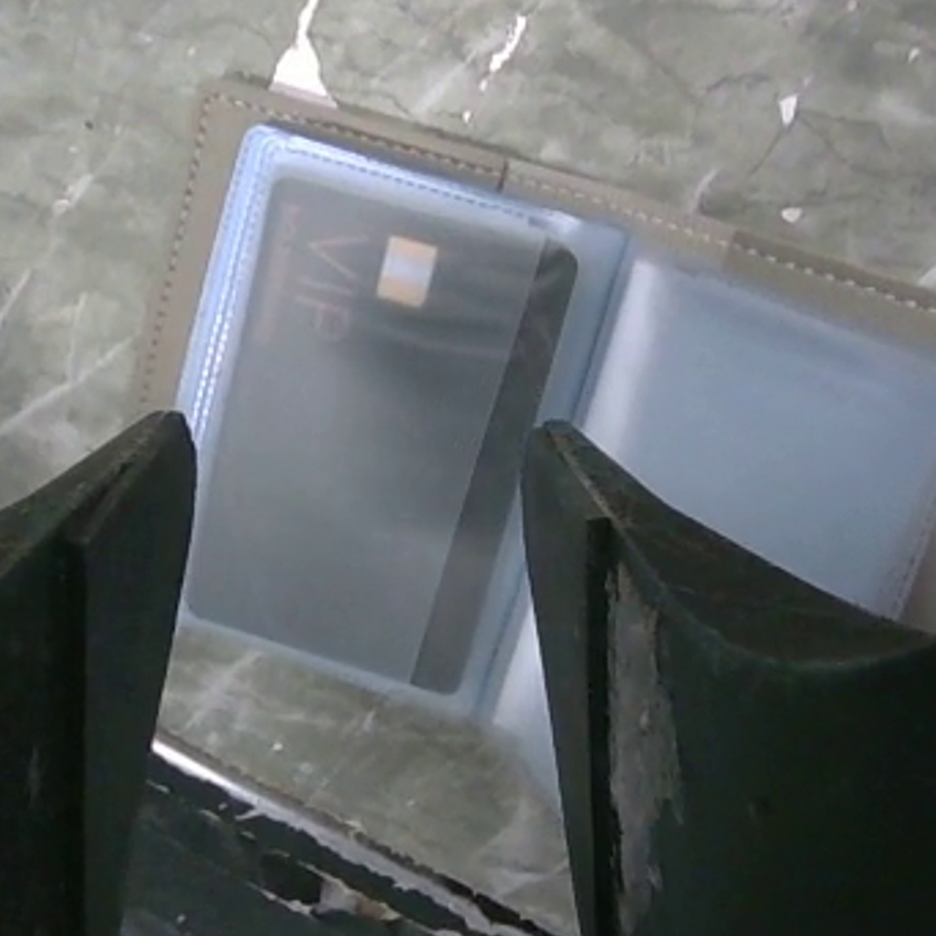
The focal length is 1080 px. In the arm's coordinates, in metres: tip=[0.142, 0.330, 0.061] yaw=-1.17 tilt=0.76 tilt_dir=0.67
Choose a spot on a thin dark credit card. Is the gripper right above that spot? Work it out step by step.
Thin dark credit card: at (398, 335)
Spot straight below the gripper: (449, 364)
Gap right in the image ~ -0.009 m
Gap up in the image ~ 0.005 m
Image right, in the arm's axes = (cos(yaw), sin(yaw)) = (cos(-1.17), sin(-1.17)) = (0.390, -0.921)
Image up, in the arm's axes = (-sin(yaw), cos(yaw)) = (0.921, 0.390)
Move = gap right * image right + gap up * image up = -0.009 * (0.390, -0.921) + 0.005 * (0.921, 0.390) = (0.001, 0.010) m
Target = tip + move = (0.142, 0.330) + (0.001, 0.010) = (0.143, 0.340) m
Distance to move = sqrt(0.001**2 + 0.010**2) = 0.010 m
Lined up (within 0.02 m)? 0.010 < 0.02, so yes
